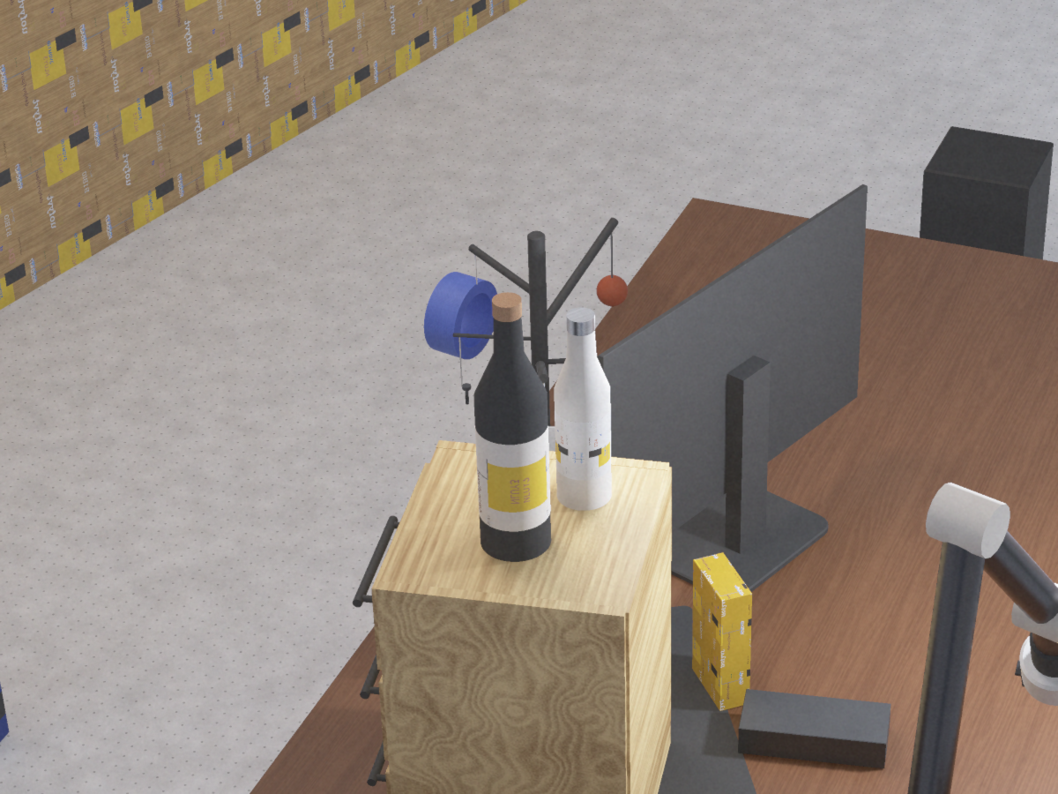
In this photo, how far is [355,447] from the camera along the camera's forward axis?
507.1 cm

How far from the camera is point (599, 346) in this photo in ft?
12.706

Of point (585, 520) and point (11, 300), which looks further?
point (11, 300)

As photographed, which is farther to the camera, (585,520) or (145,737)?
(145,737)

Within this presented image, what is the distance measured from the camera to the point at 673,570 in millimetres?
3398

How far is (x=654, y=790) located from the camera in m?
3.025

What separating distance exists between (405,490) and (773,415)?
1.635 metres

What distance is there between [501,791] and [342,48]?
3.589 m

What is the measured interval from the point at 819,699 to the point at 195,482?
2115mm

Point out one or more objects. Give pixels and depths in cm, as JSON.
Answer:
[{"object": "box", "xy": [814, 728], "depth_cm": 308.2}]

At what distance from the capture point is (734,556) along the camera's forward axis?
3418mm

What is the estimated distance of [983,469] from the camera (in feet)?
11.752

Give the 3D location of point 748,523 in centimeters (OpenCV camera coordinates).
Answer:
(28.5, 16.5, 340.9)

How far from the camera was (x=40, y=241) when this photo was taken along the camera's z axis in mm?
5569

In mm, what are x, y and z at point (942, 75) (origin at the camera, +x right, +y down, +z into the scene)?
(998, -777, 6330)

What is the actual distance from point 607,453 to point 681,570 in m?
0.609

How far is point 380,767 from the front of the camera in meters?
2.993

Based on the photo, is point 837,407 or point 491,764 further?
point 837,407
